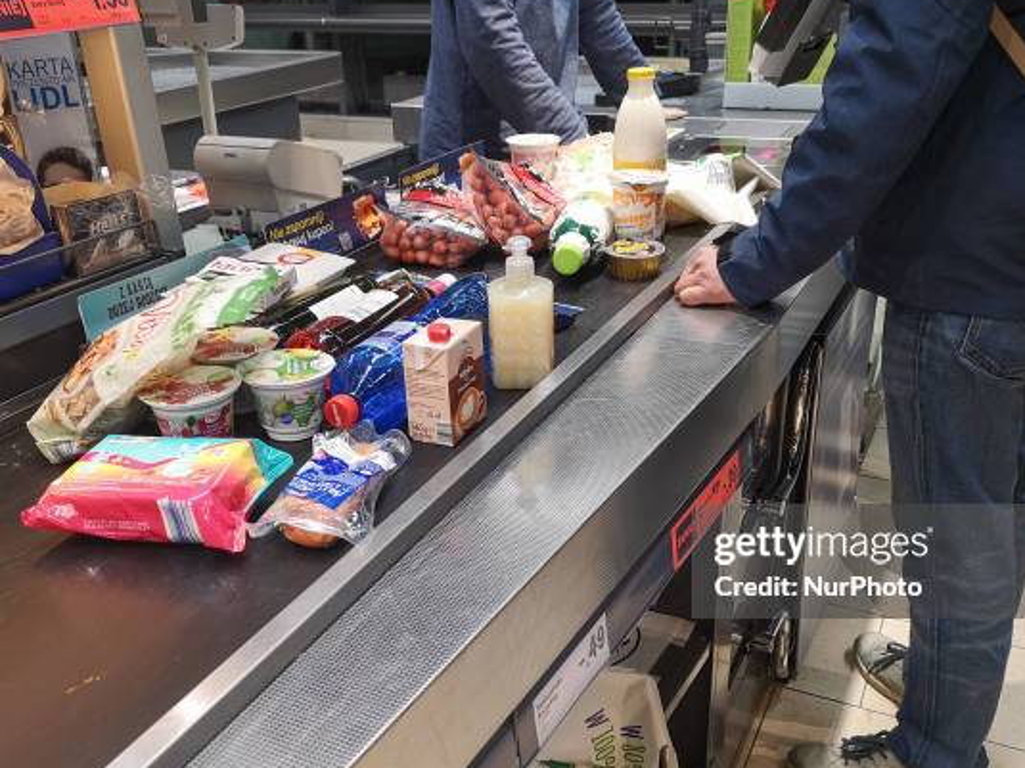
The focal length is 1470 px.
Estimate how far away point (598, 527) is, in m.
1.242
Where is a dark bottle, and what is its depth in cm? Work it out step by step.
Pixel: (368, 315)
Edge pixels: (286, 345), (455, 278)
Size in the image = √((455 - 286)² + (345 - 278)²) = 182 px
True size ≈ 18.0 cm
Distance from the camera = focal length · true size / size in the image = 1470 · 18.0 / 182 = 145.4 cm
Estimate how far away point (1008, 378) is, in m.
1.585
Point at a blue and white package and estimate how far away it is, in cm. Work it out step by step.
Pixel: (336, 489)
Edge pixels: (253, 535), (401, 433)
Size in the image = √((401 - 253)² + (535 - 433)²) = 180 px
True size ≈ 14.6 cm
Distance from the camera = focal length · true size / size in the image = 1470 · 14.6 / 180 = 119.2 cm
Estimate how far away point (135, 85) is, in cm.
146.7
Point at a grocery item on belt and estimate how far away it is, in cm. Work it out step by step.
Pixel: (161, 491)
Edge pixels: (22, 514), (292, 464)
Size in the image = √((292 - 22)² + (514 - 464)²) = 275 px
True size ≈ 21.9 cm
Distance from the camera = focal length · true size / size in the image = 1470 · 21.9 / 275 = 117.1 cm
